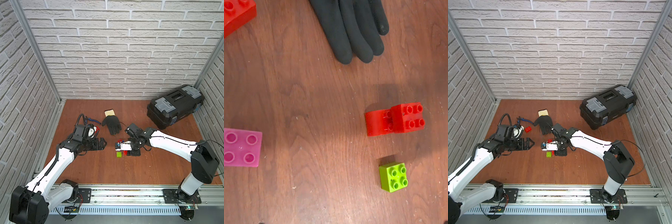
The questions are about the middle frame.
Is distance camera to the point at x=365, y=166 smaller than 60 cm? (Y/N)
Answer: Y
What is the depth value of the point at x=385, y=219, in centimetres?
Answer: Looks like 23.7 cm.
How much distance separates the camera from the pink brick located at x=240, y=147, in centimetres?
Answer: Approximately 17.2 cm.
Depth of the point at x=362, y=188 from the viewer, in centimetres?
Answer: I'd estimate 23.1 cm.
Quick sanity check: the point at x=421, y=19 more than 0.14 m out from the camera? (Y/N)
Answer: Y
